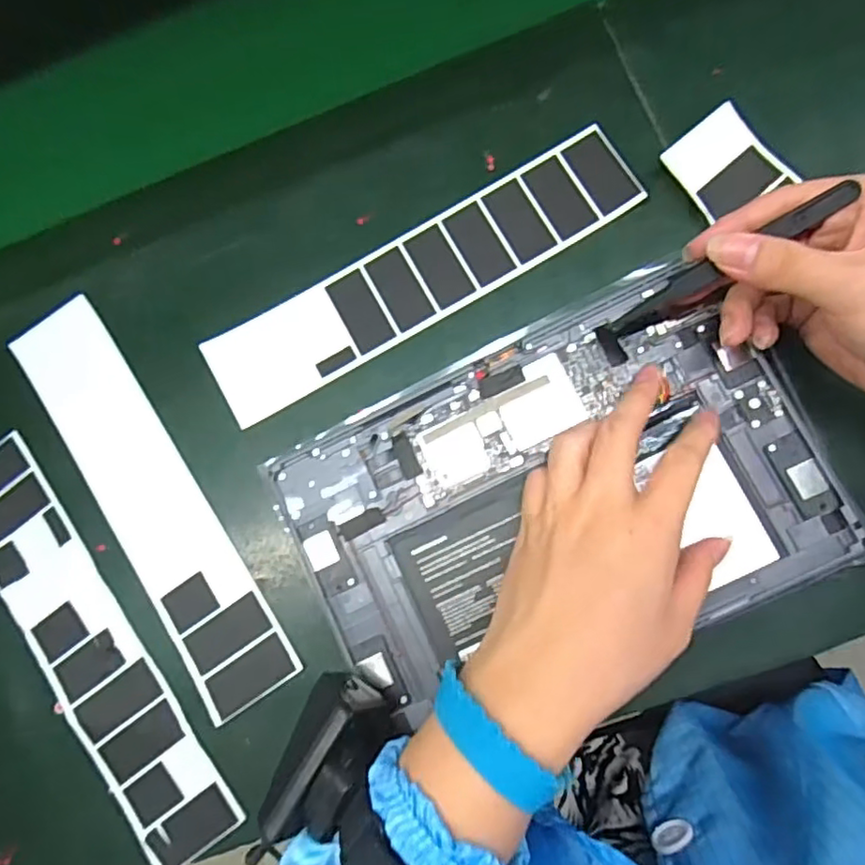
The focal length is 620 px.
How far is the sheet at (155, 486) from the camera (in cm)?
37.2
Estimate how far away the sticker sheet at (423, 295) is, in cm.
36.3
